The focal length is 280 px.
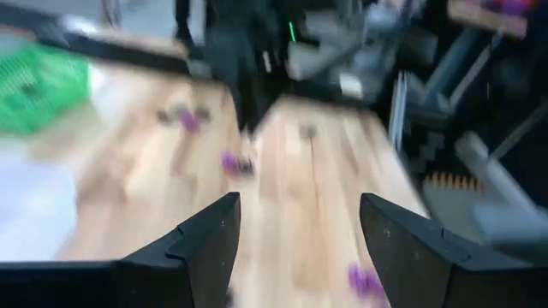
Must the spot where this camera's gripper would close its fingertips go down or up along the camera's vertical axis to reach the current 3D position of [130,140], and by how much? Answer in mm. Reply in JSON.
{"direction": "up", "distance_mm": 43}

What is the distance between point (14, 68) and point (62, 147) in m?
0.174

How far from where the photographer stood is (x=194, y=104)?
0.522 m

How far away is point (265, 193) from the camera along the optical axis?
40.0cm

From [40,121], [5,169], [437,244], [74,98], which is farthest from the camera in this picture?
[74,98]

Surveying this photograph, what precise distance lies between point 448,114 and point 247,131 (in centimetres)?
61.1

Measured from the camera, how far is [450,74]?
2052 mm

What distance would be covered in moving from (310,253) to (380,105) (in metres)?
0.431

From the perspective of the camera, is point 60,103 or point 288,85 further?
point 60,103

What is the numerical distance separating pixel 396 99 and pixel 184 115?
1.429ft

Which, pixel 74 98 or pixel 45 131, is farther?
pixel 74 98

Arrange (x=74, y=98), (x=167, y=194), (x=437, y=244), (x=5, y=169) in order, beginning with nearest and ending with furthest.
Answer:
(x=437, y=244)
(x=5, y=169)
(x=167, y=194)
(x=74, y=98)

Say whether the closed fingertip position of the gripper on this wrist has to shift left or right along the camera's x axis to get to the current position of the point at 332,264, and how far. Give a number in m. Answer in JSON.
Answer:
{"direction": "right", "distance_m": 0.059}

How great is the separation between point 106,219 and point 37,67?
0.329 metres

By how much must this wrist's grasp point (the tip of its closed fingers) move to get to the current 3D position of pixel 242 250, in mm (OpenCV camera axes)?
(-50, 92, 217)

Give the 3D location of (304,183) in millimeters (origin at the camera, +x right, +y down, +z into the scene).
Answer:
(44, 42, 434)

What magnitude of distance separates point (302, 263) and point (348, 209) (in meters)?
0.124

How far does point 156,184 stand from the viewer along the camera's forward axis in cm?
36.7

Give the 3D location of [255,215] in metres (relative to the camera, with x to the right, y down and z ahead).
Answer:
(-0.028, 0.078, 0.369)

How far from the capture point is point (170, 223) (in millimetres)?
330

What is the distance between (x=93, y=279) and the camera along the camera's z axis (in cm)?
3.5

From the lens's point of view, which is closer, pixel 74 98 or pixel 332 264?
pixel 332 264

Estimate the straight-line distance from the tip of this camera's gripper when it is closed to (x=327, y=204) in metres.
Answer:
0.316

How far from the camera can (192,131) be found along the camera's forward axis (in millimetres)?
465

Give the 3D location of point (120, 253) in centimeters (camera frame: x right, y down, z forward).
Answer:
(-16.5, 10.3, 29.0)

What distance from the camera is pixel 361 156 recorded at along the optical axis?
528mm

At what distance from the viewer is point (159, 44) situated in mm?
657
